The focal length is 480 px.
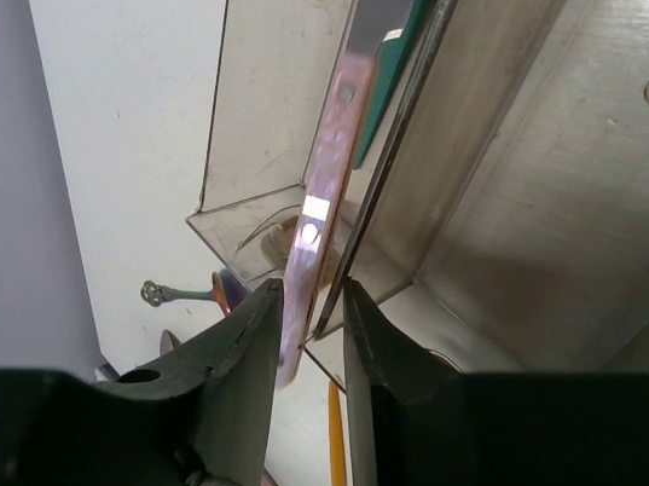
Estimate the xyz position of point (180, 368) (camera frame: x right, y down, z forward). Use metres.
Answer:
(-0.024, 0.021, 0.080)

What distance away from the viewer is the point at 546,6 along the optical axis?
139 millimetres

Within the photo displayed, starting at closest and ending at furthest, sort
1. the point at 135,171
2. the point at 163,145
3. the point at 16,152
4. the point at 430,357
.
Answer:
the point at 430,357 < the point at 163,145 < the point at 135,171 < the point at 16,152

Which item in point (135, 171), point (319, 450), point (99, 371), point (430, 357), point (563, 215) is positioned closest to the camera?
point (430, 357)

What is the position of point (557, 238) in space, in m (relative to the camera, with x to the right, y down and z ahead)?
(0.079, -0.001, 0.158)

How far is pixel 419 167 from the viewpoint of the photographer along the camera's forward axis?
0.19 metres

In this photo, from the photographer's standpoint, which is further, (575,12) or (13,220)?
(13,220)

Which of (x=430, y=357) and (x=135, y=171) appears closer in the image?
(x=430, y=357)

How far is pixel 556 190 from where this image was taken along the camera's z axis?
0.15m

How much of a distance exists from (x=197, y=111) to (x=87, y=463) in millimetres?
282

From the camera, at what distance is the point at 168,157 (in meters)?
0.34

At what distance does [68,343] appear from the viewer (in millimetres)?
638

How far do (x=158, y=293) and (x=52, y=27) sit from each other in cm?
25.7

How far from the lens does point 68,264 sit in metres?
0.60

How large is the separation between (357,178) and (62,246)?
50.0 centimetres

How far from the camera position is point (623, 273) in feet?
0.48

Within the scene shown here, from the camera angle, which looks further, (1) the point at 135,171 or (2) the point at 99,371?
(2) the point at 99,371

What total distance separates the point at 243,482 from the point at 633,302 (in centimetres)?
13.0

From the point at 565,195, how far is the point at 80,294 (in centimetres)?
62.1

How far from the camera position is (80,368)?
0.66 metres

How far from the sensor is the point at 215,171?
0.19 m

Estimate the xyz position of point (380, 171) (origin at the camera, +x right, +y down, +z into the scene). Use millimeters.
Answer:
(15, -20, 129)

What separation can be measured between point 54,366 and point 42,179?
261mm
